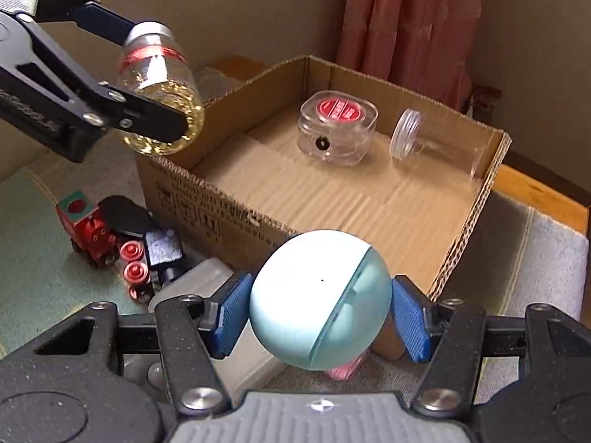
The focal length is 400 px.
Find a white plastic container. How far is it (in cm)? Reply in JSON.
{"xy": [336, 124], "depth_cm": 38.7}
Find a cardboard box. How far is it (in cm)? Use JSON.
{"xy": [264, 197], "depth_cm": 35.4}
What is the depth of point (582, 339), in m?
0.07
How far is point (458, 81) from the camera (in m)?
1.10
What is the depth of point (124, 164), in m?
0.39
